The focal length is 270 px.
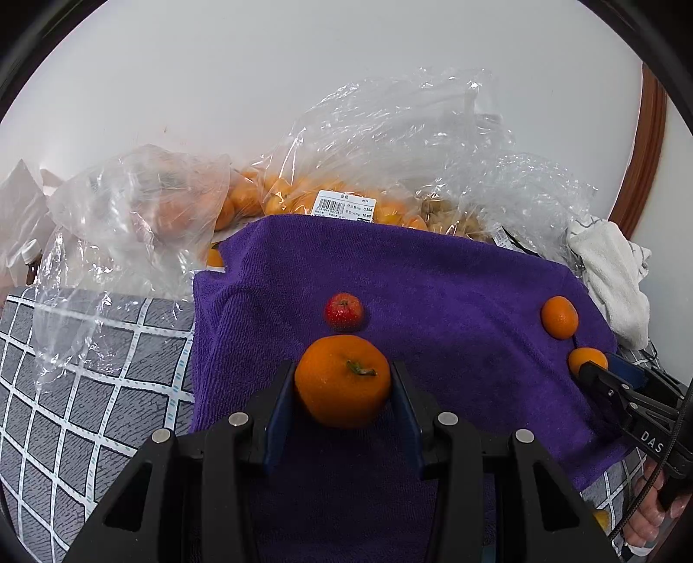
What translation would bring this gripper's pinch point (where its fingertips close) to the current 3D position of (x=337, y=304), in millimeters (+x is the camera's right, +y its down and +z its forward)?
(-3, -33, 26)

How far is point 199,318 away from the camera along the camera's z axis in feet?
0.428

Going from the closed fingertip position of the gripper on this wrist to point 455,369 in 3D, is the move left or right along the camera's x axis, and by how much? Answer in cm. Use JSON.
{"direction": "right", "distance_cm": 7.2}

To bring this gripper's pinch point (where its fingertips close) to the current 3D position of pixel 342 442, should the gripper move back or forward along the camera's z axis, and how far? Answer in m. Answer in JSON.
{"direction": "back", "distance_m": 0.018}

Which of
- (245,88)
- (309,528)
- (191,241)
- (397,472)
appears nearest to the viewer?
(309,528)

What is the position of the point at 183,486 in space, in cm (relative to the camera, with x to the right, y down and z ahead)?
(-4.7, 5.4, 5.3)

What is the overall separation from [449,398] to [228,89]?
0.375m

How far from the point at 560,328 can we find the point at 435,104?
28.3 centimetres

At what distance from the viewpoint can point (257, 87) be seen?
225 millimetres

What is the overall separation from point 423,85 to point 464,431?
0.347 m

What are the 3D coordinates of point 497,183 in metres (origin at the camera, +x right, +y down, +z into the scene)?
(0.192, -0.145, 0.266)

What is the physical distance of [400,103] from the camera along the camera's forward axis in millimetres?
236

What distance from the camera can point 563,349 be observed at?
17.7 centimetres

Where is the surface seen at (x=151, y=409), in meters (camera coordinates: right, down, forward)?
(-0.101, 0.057, 0.105)

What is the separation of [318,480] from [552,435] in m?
0.154

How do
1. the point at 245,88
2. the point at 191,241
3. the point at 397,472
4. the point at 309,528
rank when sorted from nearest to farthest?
the point at 309,528, the point at 397,472, the point at 191,241, the point at 245,88

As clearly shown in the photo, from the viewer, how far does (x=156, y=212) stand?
0.165 metres

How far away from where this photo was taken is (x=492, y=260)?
21.4 cm

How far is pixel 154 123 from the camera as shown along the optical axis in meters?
0.225

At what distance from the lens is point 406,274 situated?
20.6 cm

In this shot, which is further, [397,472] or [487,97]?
[487,97]

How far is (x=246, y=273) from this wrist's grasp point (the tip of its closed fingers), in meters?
0.073

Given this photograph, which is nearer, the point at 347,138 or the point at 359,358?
the point at 359,358

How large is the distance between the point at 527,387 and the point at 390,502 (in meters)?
0.125

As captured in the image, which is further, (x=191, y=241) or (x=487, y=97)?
(x=487, y=97)

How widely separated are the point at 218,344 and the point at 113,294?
120 millimetres

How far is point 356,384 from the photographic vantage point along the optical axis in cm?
9.8
